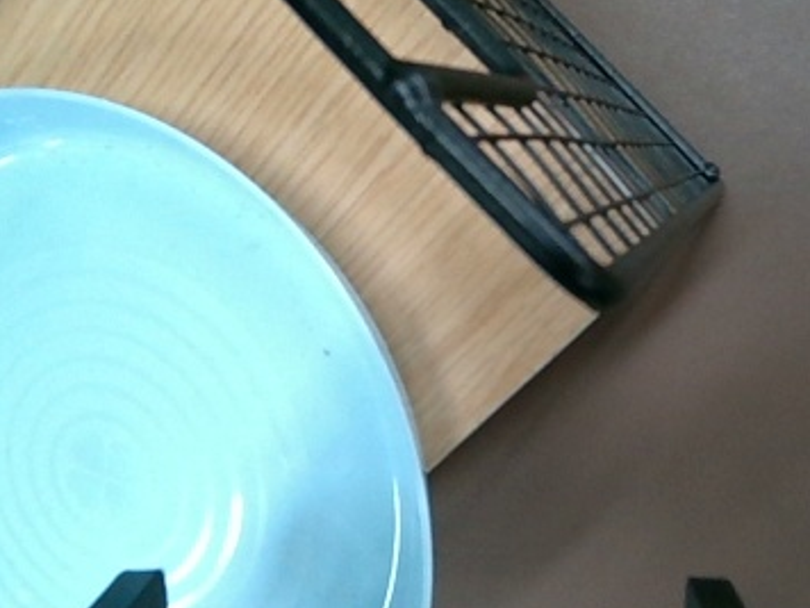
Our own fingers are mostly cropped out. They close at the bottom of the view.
<question>Which vertical way does the arm shift, in its camera's picture, to aim straight at the plate located at (60, 358)?</question>
<answer>up</answer>
<question>Looking at the image, is the plate located at (60, 358) situated on the gripper's left or right?</question>
<answer>left</answer>
<question>Along the tool's pointing axis, how far past the tip is the plate located at (60, 358)?</question>
<answer>about 5.7 centimetres</answer>
